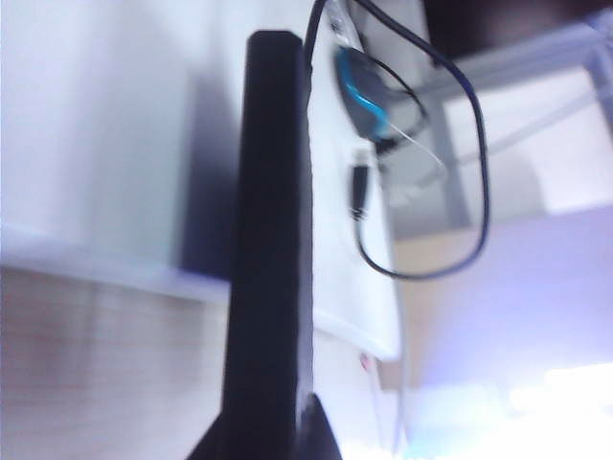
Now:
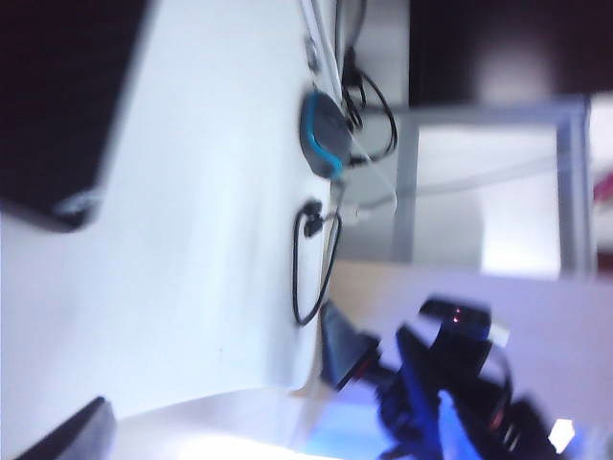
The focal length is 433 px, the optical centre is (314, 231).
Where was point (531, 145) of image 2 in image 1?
[564, 86]
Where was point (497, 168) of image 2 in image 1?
[536, 117]
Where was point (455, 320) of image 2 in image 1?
moved
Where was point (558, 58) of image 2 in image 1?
out of view
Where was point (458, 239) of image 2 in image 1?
[516, 196]
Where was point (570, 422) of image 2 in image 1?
out of view
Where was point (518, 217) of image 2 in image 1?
[573, 159]
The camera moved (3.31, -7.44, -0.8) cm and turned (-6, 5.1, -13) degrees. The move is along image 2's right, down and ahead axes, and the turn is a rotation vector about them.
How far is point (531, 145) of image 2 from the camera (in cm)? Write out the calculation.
In image 1: (564, 86)
Lens distortion: small
With the camera's turn undone = (564, 86) rotated by (6, -5.1, 13) degrees = (553, 98)
Parallax in y = 98 - 145 = -47 px
Pixels from centre = 98 - 231 = -133 px
Depth = (focal length × move down - pixels from centre × move ahead) / parallax = (433 × (-7.44) - (-133) × (-0.8)) / (-47) = (-3221.52 - 106.4) / (-47) = -3327.92 / (-47) = 70.8 cm
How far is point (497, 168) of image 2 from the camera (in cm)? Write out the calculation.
In image 1: (536, 117)
Lens distortion: small
With the camera's turn undone = (536, 117) rotated by (6, -5.1, 13) degrees = (519, 122)
Parallax in y = 122 - 168 = -46 px
Pixels from centre = 122 - 231 = -109 px
Depth = (focal length × move down - pixels from centre × move ahead) / parallax = (433 × (-7.44) - (-109) × (-0.8)) / (-46) = (-3221.52 - 87.2) / (-46) = -3308.72 / (-46) = 71.9 cm
